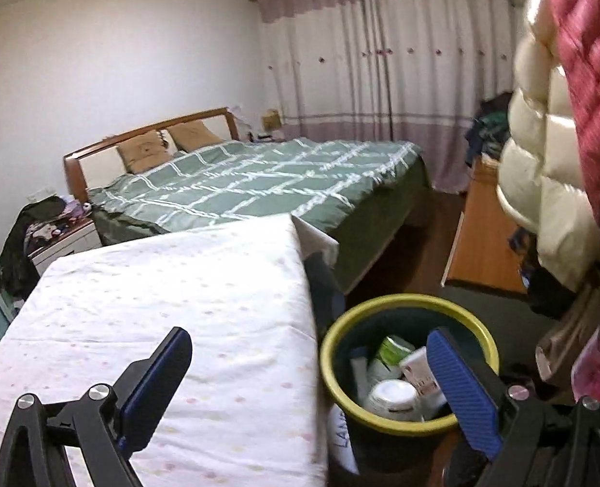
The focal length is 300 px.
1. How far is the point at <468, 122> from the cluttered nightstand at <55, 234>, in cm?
354
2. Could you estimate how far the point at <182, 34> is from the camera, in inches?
93
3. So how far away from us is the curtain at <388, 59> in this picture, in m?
2.46
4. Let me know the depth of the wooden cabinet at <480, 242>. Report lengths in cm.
77
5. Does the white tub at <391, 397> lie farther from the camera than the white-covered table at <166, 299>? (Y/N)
N
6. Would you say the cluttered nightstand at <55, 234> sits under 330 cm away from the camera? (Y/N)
Y
